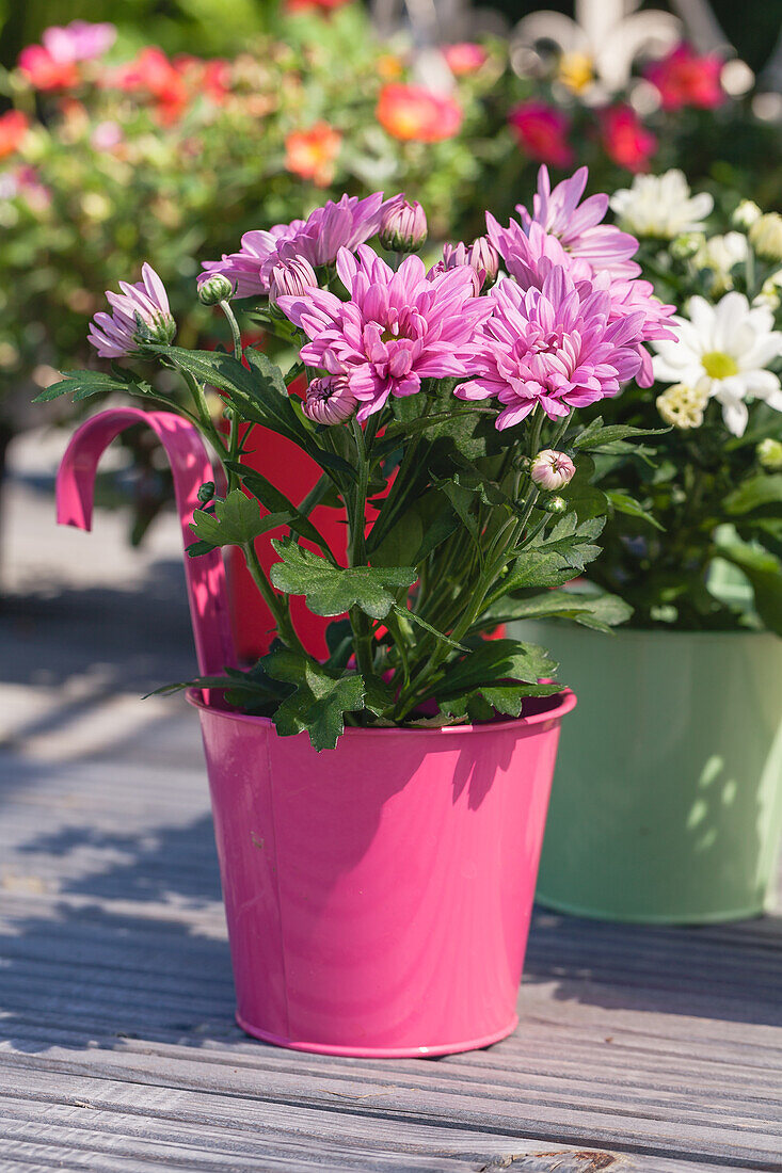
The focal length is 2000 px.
[request] Camera distance of the green leaf at column 561, row 609? Round it. Say it as you would aloud.
[reply] Sixty-nine centimetres
[request] What's the distance to the curved hook handle at column 186, row 501 from the camera position? Round it. Say it as you would aloud.
[reply] Seventy-two centimetres
[request] From the camera, how far is the rim of pink bucket at column 397, row 730? Round it. Say it as you would aloud.
[reply] Sixty-six centimetres
[request] What's the distance to the point at column 368, row 536 from the camera position? Round it. Say it as you would aloud.
[reply] Sixty-six centimetres
[request] Tell me the distance between the camera and the pink flower cluster at column 443, row 307. Round it. Say it as you would aloud.
[reply] Sixty centimetres
[request] Could you estimate how far the pink chrysanthemum flower at column 389, row 325 is from the camera? Round it. Say it as you would aloud.
[reply] Sixty-one centimetres
